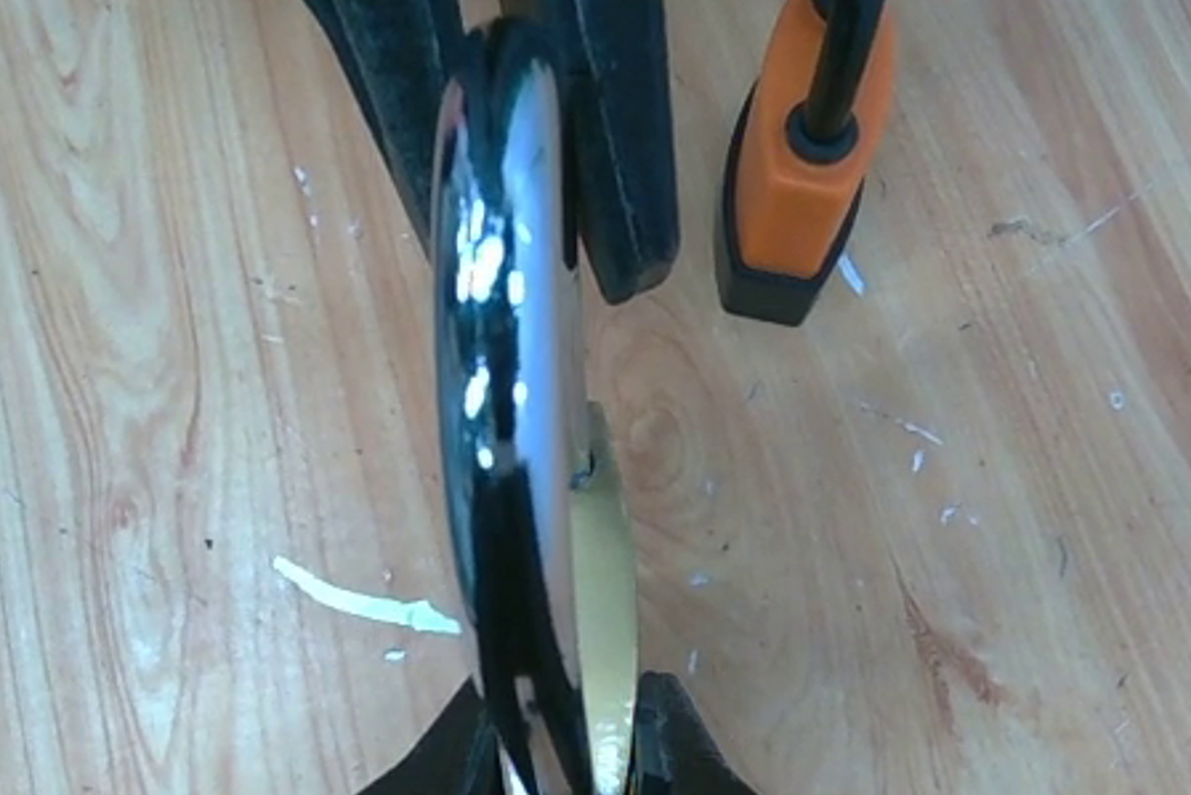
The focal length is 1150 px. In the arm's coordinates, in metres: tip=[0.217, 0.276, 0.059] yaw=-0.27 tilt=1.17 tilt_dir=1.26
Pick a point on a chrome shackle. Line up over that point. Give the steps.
Chrome shackle: at (533, 485)
Going straight down, the gripper lands at: (571, 745)
Gap right in the picture ≈ -0.007 m
Gap up in the picture ≈ -0.002 m
Picture right, in the arm's axes = (cos(yaw), sin(yaw)) = (cos(-0.27), sin(-0.27)) = (0.964, -0.267)
Picture up, in the arm's axes = (-sin(yaw), cos(yaw)) = (0.267, 0.964)
Move = gap right * picture right + gap up * picture up = -0.007 * (0.964, -0.267) + (-0.002) * (0.267, 0.964) = (-0.007, 0.000) m
Goal = tip + move = (0.217, 0.276) + (-0.007, 0.000) = (0.210, 0.276) m
Length of the move = sqrt((-0.007)^2 + 0.000^2) = 0.007 m
Lined up before the move (within 0.02 m)? 0.007 < 0.02, so yes
